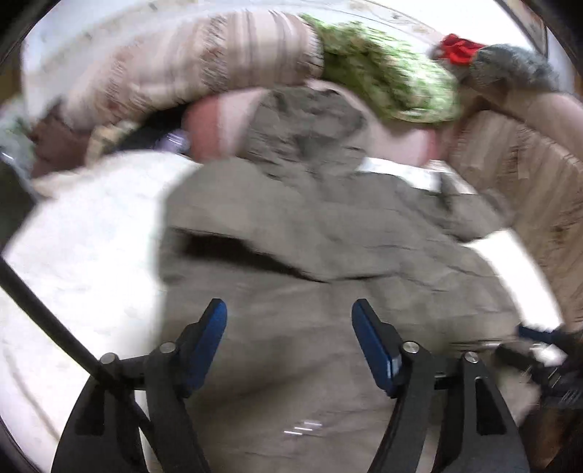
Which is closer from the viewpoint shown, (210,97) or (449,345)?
(449,345)

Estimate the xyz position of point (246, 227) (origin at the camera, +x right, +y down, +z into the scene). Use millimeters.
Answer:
(-42, -15, 215)

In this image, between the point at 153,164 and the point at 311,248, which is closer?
the point at 311,248

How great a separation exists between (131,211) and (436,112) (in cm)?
81.3

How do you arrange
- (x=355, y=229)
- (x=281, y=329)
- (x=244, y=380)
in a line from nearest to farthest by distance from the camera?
(x=244, y=380) → (x=281, y=329) → (x=355, y=229)

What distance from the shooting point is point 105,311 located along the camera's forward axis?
212 millimetres

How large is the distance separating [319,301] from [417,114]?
558 mm

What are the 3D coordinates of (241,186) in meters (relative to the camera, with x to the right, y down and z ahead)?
(-0.059, -0.066, 0.257)

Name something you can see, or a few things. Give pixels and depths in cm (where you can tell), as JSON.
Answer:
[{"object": "red cloth", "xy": [459, 47]}, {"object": "jacket", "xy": [310, 262], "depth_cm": 27.9}]

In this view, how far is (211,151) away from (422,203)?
51.1cm

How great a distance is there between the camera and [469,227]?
31.2 cm

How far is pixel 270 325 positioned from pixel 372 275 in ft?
0.48

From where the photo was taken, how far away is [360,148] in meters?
0.45

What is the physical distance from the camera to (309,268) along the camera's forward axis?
0.890 feet

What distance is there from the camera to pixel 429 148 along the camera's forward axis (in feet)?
1.99

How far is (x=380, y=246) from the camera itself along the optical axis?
12.37 inches

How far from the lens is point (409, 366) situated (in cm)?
6.1

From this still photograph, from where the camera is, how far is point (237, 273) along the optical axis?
25.7cm
